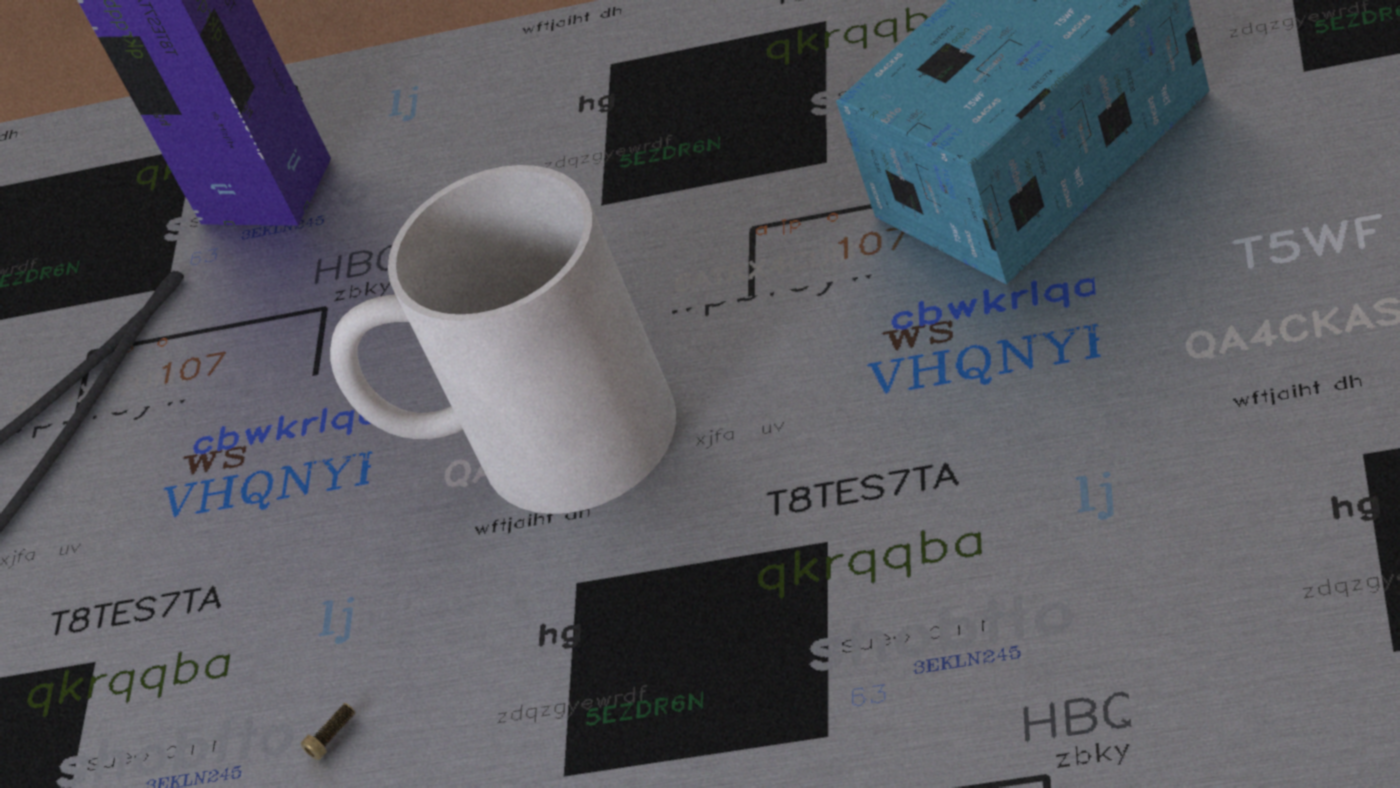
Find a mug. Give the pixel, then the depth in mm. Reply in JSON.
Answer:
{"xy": [531, 362], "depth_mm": 1133}

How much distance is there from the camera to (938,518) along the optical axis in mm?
1138

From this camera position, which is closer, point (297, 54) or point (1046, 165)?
point (1046, 165)

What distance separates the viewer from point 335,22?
9.407 feet

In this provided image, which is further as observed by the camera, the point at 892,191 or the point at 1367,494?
the point at 892,191

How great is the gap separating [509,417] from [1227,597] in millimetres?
263

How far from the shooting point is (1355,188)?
1189mm

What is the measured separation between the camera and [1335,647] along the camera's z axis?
1.05 metres

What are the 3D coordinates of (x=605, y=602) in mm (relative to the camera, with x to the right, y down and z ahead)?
(-34, 75, 1156)

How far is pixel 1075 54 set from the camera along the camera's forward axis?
118.4cm

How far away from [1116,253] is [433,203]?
25.5 cm

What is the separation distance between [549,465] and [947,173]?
18.1 centimetres

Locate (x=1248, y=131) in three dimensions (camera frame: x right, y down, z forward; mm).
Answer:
(209, -100, 1225)

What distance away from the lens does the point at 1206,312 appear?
3.833 feet

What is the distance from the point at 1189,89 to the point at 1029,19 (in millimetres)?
75

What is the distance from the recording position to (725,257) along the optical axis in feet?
4.13

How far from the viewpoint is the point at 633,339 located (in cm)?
116.6

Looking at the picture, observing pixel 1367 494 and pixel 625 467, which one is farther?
pixel 625 467
